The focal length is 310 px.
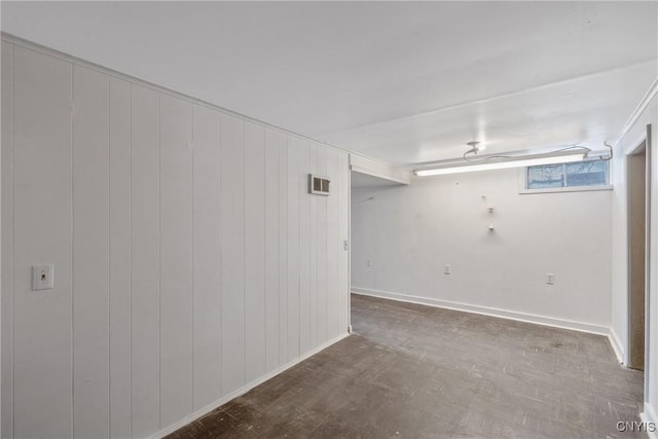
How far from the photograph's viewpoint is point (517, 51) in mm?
1518

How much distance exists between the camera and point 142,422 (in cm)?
188

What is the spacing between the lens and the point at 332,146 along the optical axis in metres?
3.50

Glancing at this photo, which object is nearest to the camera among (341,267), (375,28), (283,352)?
(375,28)

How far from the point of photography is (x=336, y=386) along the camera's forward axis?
8.50ft

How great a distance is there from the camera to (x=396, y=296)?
541cm

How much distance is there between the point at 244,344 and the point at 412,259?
3470 millimetres

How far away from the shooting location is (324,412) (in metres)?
2.22

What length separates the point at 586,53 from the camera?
60.4 inches

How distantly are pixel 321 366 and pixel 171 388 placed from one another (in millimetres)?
1376

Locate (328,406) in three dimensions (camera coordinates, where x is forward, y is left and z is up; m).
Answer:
(2.30, 0.00, -1.41)

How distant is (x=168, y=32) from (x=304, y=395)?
100 inches

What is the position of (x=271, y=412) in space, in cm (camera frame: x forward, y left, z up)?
(222, 41, -141)

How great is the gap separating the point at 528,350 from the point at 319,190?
112 inches

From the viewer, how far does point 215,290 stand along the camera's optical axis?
89.7 inches

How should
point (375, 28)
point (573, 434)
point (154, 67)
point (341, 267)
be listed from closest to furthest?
1. point (375, 28)
2. point (154, 67)
3. point (573, 434)
4. point (341, 267)

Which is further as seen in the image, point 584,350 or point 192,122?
point 584,350

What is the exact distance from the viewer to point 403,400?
238 centimetres

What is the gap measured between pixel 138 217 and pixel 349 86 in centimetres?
153

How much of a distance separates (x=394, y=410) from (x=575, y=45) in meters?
2.48

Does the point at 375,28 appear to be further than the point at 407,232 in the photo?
No

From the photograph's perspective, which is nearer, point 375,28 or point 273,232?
point 375,28

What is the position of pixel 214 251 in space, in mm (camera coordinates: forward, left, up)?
(2275, 855, -238)
